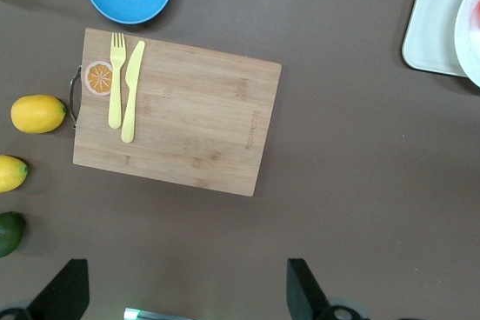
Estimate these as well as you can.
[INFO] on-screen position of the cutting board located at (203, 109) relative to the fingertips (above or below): above
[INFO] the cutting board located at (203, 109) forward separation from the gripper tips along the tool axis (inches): 16.5
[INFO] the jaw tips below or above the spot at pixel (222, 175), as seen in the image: below
